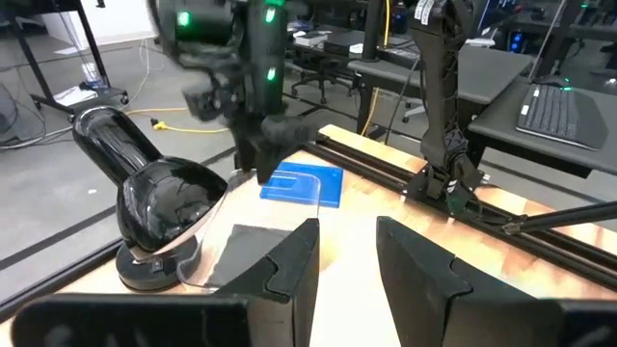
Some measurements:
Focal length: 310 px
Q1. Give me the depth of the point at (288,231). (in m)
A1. Around 0.61 m

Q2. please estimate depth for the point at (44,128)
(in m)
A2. Around 2.75 m

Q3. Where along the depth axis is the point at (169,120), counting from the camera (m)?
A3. Around 2.98 m

